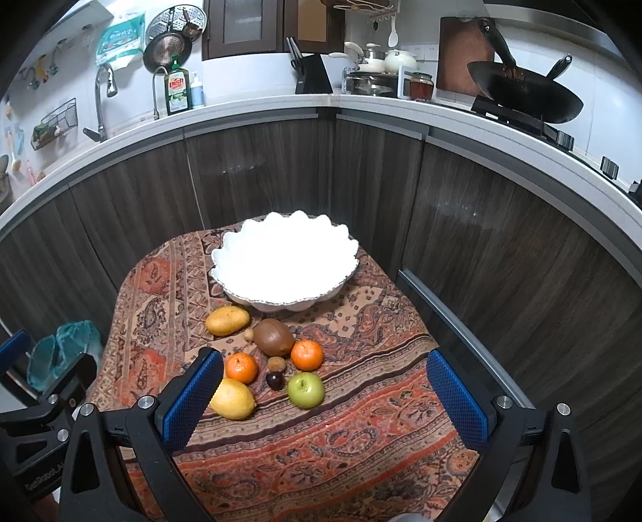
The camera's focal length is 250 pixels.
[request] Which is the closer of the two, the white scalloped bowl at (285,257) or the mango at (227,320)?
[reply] The mango is nearer the lens.
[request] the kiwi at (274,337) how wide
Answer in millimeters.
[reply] I'd estimate 65 mm.
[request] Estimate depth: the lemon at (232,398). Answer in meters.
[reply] Looks like 0.269 m.
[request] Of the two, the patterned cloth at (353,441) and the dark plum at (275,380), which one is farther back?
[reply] The dark plum is the farther one.
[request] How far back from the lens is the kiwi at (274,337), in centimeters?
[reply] Somewhere near 33.7 cm.
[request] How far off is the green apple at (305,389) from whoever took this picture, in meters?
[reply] Approximately 0.287 m.
